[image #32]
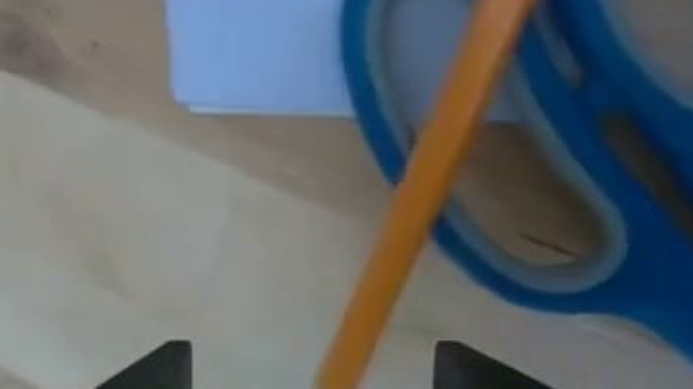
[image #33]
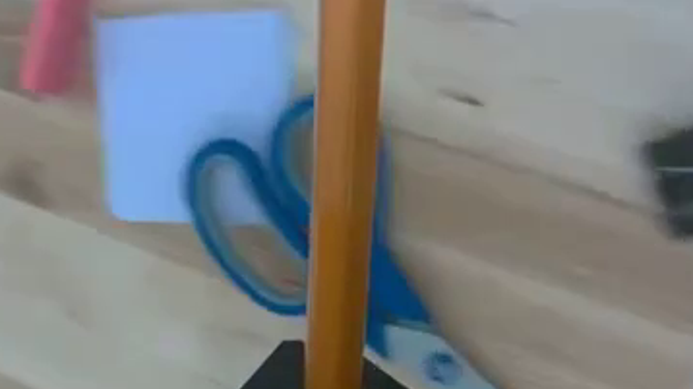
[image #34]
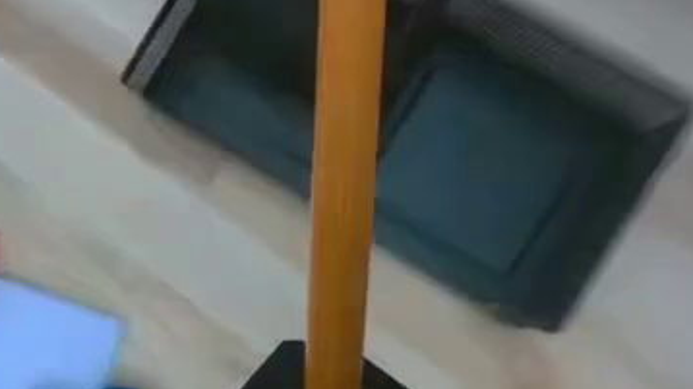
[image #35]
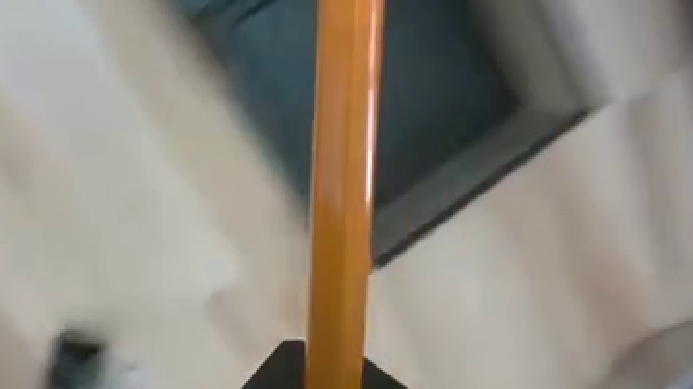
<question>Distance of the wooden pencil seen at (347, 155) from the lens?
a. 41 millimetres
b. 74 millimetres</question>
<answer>b</answer>
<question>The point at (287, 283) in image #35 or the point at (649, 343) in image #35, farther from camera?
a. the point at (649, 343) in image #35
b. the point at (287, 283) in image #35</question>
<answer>a</answer>
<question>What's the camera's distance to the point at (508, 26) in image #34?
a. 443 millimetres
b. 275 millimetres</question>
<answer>b</answer>
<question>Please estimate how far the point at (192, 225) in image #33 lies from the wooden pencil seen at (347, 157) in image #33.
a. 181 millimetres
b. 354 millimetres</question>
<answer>a</answer>
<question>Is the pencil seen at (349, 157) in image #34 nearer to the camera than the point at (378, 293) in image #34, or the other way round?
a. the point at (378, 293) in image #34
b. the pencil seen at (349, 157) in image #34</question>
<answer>b</answer>
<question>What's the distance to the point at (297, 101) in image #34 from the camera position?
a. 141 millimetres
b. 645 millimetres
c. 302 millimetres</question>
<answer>c</answer>
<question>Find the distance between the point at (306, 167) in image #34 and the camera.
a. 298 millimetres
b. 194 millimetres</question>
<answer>a</answer>
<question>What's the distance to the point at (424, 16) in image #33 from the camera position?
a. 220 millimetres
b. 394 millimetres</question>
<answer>a</answer>
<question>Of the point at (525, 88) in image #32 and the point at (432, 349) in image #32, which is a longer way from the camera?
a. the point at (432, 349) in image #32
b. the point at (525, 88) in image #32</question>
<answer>a</answer>
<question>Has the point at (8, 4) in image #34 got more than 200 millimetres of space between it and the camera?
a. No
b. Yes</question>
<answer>b</answer>
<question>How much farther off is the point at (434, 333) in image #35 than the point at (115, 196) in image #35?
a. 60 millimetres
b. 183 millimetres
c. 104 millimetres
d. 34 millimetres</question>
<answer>a</answer>
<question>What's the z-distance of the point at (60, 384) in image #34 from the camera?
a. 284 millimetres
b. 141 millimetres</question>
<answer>a</answer>
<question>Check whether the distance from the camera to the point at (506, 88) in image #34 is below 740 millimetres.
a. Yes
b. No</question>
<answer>a</answer>
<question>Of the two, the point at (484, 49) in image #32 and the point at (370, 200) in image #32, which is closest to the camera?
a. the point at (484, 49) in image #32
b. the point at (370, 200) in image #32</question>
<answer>a</answer>
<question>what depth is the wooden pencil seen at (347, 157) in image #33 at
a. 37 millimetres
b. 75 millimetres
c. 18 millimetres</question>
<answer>b</answer>
